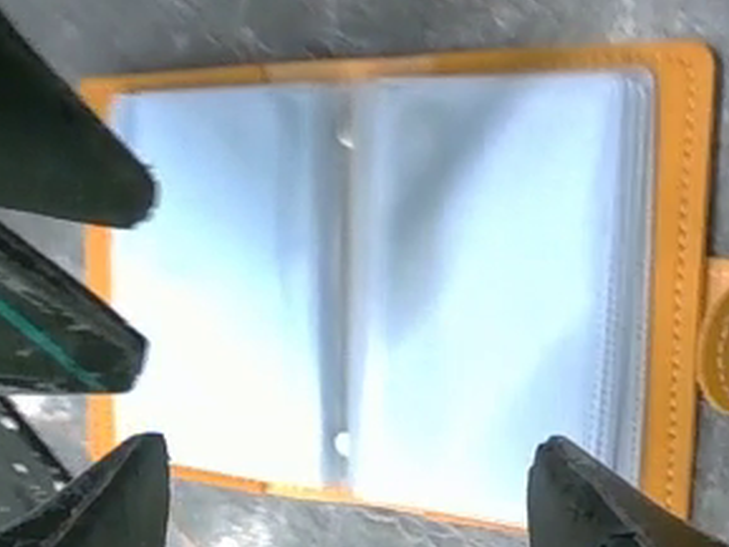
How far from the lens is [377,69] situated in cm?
22.6

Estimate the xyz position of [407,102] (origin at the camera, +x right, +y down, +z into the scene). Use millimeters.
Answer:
(9, -37, 216)

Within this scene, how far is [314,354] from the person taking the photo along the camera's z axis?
231mm

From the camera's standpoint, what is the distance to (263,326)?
23.7cm

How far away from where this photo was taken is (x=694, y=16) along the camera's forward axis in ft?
0.641

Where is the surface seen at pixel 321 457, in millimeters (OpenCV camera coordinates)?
(-10, 44, 233)

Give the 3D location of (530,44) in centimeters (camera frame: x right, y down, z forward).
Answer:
(3.5, -4.8, 21.1)

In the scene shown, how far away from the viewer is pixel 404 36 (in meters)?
0.225

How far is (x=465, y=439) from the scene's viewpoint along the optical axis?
0.212 metres

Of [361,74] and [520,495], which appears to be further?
[361,74]

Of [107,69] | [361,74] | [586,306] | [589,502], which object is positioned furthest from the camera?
[107,69]

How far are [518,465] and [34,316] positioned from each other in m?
0.104

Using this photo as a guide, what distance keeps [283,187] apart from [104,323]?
77mm

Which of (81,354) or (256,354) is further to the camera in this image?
(256,354)

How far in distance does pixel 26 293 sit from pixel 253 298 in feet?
0.289

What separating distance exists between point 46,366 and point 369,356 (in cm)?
8.1

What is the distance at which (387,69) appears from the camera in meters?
0.225

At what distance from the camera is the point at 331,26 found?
233 millimetres

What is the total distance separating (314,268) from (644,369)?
7.8cm

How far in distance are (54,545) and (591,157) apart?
0.135 metres

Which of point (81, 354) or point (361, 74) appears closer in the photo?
point (81, 354)

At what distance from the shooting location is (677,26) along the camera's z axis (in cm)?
19.7

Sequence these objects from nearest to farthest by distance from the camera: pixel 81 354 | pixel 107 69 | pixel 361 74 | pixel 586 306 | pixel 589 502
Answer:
pixel 589 502
pixel 81 354
pixel 586 306
pixel 361 74
pixel 107 69
